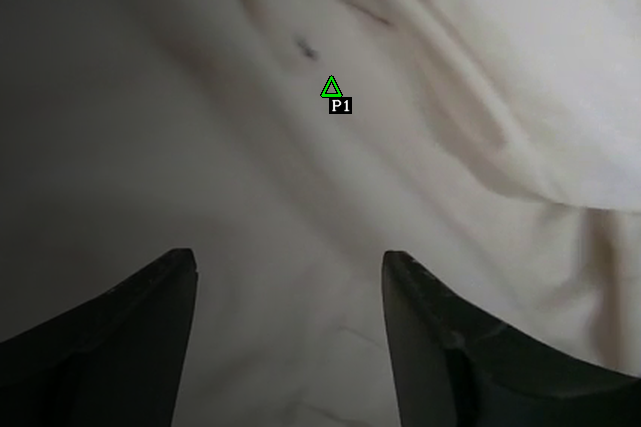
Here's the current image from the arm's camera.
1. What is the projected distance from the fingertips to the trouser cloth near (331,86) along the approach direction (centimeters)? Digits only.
10.2
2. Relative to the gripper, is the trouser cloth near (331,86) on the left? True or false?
false
